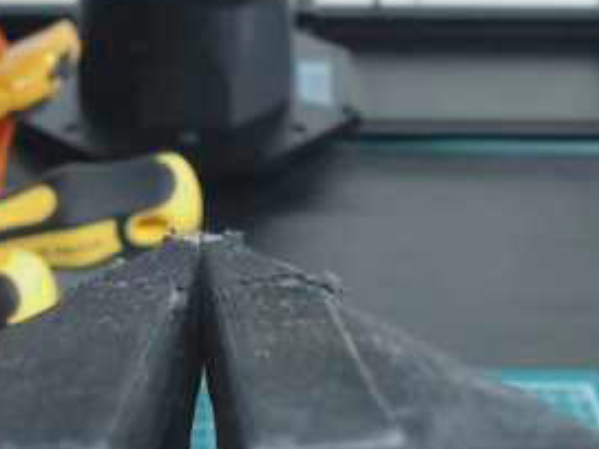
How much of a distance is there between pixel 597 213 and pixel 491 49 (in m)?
0.210

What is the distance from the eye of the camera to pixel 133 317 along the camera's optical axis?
0.386ft

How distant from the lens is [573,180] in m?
0.777

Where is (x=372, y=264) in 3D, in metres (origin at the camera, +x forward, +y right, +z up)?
(0.694, 0.036, -0.020)

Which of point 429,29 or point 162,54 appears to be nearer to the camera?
point 162,54

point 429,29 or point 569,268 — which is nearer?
point 569,268

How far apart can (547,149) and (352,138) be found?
0.363ft

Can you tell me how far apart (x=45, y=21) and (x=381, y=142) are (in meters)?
0.257

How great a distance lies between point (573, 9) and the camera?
956mm

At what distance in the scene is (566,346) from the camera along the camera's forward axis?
64.8 cm

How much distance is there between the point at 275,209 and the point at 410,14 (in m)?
0.263

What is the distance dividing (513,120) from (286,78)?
133mm

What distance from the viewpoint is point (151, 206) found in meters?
0.391

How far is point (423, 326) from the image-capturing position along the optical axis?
65.4cm

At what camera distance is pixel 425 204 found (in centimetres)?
74.6

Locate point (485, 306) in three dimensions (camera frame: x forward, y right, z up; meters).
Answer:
(0.670, 0.087, -0.039)

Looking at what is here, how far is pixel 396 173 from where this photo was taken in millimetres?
772

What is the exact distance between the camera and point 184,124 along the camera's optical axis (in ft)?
2.475

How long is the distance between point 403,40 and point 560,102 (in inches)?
4.82

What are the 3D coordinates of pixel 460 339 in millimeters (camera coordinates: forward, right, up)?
(647, 73, -52)
